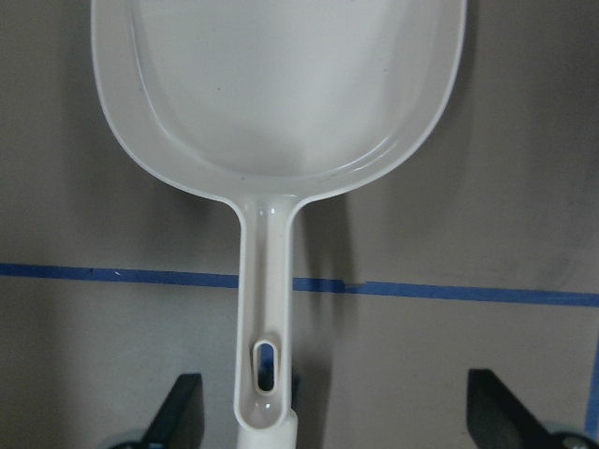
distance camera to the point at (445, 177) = 31.5 centimetres
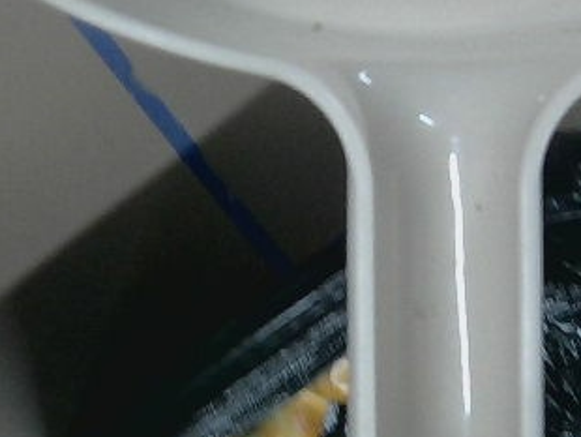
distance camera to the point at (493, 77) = 14.3 centimetres
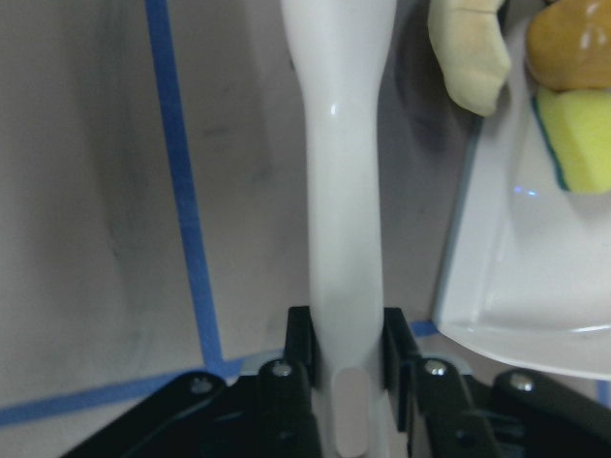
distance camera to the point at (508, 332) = 29.1 centimetres
